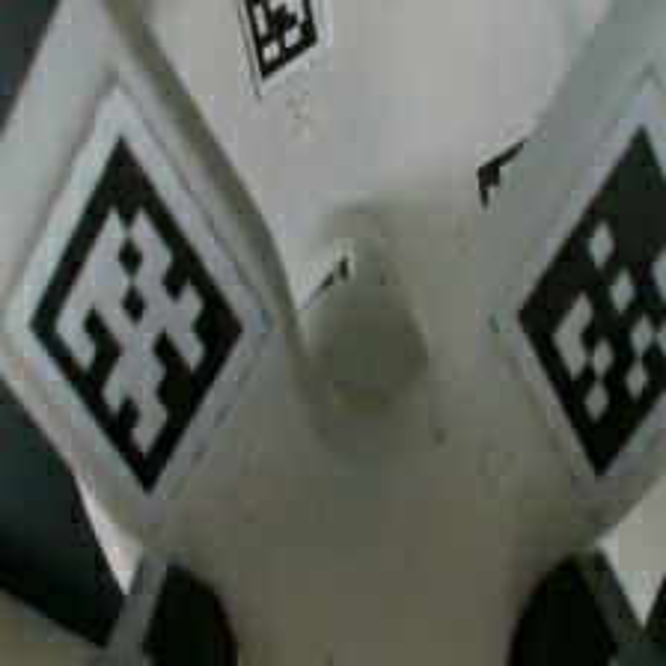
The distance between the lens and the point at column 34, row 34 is 16 cm.
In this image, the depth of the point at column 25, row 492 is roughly 18 cm.
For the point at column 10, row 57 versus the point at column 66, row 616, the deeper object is the point at column 66, row 616.
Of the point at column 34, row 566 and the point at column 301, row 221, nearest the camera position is the point at column 301, row 221.
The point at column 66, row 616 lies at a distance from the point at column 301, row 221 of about 14 cm.
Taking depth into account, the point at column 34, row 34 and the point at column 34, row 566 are 12 cm apart.
